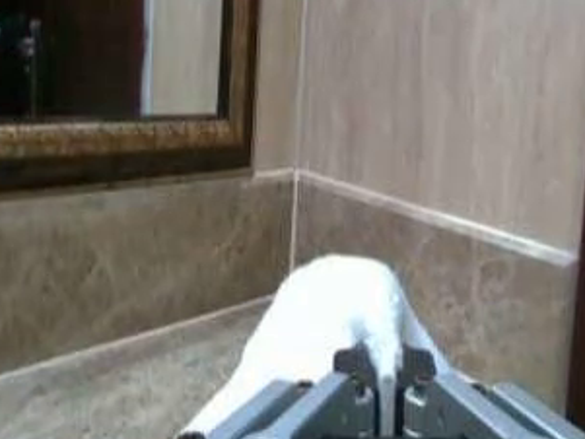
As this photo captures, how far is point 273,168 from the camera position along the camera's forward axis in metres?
0.804

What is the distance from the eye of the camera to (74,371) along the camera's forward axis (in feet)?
2.020

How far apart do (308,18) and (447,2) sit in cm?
20.3

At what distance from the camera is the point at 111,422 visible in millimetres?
555

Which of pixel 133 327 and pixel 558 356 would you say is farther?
pixel 133 327

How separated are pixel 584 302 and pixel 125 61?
2.848ft

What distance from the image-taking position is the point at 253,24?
730 millimetres

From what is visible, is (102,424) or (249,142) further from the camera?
(249,142)

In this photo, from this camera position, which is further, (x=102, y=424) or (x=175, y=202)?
(x=175, y=202)

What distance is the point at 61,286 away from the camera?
626 millimetres

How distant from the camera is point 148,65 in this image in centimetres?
105.0

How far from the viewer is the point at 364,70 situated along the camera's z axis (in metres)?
0.744

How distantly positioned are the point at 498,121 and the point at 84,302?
0.432m

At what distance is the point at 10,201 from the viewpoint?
1.927 ft

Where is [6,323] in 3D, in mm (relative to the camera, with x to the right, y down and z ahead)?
(-254, 68, 598)

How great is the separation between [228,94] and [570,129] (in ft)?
1.200

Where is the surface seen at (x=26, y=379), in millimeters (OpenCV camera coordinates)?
(-237, 106, 600)
